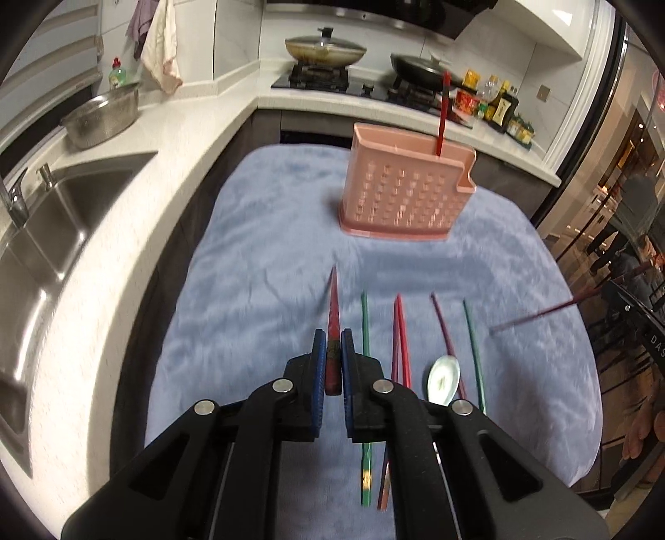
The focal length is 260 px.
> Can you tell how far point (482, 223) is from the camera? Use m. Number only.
0.440
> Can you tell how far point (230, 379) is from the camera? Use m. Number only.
0.217
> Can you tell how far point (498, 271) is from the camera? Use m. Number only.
0.363
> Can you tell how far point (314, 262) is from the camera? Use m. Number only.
0.325
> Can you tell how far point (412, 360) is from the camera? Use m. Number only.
0.261
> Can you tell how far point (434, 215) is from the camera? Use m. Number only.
0.355
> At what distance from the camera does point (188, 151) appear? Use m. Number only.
0.374
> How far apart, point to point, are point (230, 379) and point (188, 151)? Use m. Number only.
0.391
